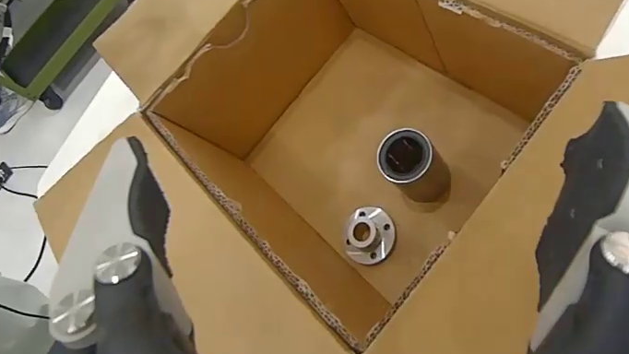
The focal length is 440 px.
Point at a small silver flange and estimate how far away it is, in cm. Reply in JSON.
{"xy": [369, 237], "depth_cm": 43.6}
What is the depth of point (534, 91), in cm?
35.6
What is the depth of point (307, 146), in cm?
50.8
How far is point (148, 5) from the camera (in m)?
0.463
